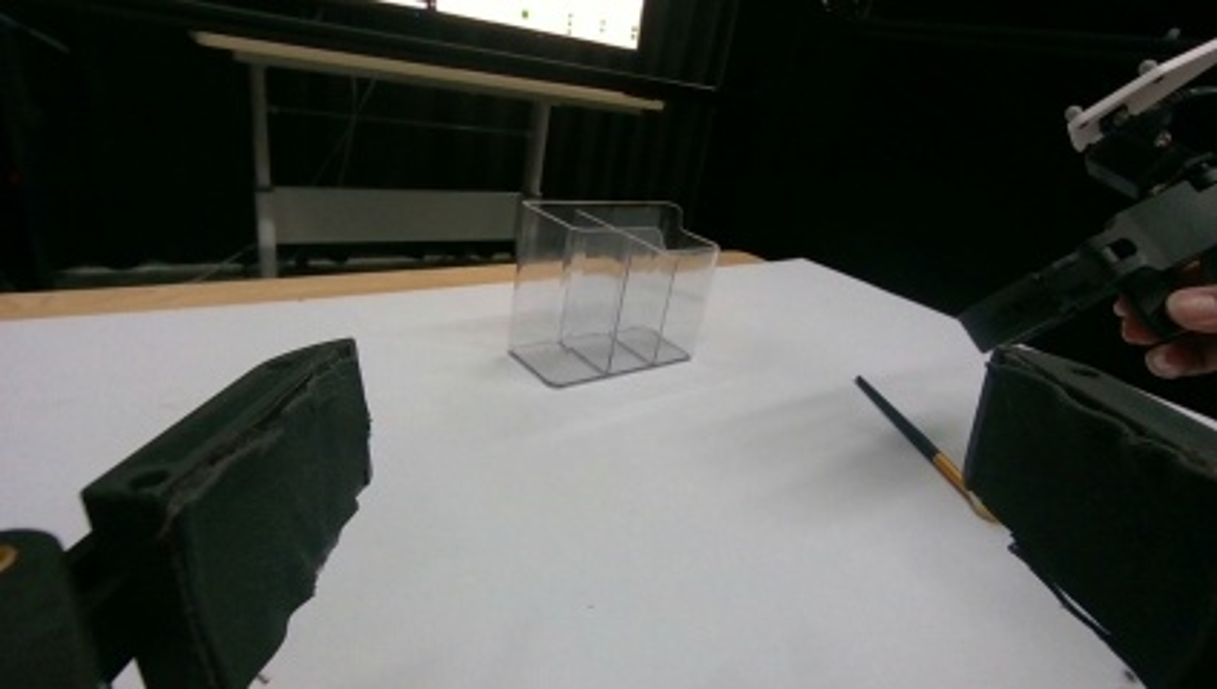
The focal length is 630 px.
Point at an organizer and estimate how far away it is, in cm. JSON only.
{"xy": [615, 271], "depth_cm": 37.6}
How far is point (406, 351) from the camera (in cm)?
39.9
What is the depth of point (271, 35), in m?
1.005
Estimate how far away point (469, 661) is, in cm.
20.5
